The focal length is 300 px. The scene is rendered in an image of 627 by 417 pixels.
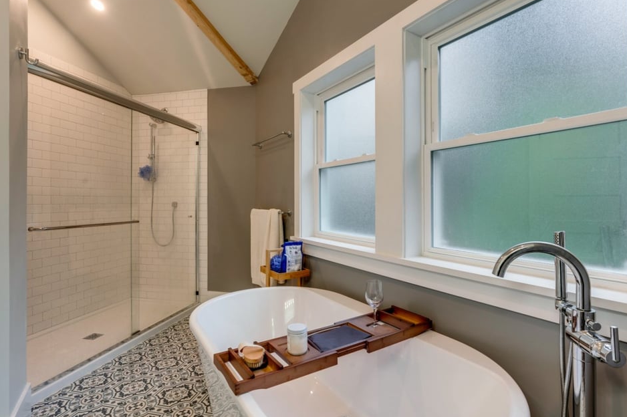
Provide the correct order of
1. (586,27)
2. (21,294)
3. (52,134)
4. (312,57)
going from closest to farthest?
1. (586,27)
2. (21,294)
3. (312,57)
4. (52,134)

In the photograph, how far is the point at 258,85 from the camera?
11.0ft

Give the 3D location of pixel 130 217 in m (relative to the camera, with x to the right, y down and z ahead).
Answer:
(-1.96, 0.10, 3.26)

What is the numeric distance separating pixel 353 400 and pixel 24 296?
6.22 feet

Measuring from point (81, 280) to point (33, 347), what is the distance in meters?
0.69

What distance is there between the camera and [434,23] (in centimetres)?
143

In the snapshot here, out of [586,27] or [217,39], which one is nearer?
[586,27]

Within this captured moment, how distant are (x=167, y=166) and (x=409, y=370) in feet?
10.6

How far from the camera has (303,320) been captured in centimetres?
202

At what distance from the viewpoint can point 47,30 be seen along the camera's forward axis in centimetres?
288

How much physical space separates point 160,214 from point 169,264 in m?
0.59

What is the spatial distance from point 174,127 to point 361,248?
2663mm

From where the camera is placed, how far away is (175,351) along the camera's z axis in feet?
8.21

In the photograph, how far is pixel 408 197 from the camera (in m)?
1.51

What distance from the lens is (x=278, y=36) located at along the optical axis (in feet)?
9.31

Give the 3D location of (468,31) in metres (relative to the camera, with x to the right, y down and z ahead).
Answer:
(0.73, -0.82, 1.38)

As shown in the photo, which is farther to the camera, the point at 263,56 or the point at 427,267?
the point at 263,56

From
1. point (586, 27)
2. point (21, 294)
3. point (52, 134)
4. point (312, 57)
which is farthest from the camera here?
point (52, 134)

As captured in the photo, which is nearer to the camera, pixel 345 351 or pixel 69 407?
pixel 345 351

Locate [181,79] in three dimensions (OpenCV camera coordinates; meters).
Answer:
(-1.52, -1.49, 3.51)

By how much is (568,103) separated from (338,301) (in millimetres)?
1434

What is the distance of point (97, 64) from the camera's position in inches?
132

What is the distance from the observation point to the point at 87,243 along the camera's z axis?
9.96 feet
